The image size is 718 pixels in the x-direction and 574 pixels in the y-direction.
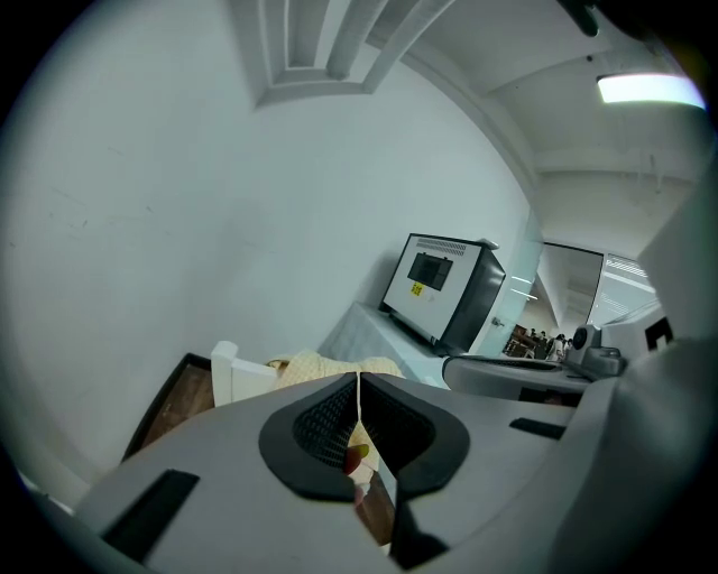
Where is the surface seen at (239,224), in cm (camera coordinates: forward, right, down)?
(70.1, -58.3, -31.2)

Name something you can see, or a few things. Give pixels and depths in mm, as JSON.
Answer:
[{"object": "chair", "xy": [230, 371], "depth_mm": 162}]

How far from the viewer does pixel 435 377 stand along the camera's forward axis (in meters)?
0.476

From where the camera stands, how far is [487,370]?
8.5 centimetres

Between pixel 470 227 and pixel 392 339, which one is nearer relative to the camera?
pixel 392 339

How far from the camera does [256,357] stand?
892 millimetres

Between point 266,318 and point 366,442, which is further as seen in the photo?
point 266,318

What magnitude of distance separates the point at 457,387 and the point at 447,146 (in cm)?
145.5

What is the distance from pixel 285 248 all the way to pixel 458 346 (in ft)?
3.129

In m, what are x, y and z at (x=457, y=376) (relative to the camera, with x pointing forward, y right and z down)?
(0.097, 0.066, 0.059)

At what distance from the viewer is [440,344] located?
1.959ft

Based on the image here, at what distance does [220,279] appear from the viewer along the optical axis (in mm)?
731

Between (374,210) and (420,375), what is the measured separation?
82.8cm

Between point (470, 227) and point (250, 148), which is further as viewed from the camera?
point (470, 227)

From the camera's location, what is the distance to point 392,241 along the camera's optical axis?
0.977 metres

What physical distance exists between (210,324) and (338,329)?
0.750 meters

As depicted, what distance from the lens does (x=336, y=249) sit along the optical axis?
2.921 ft

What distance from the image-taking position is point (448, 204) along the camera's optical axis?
1.024 metres
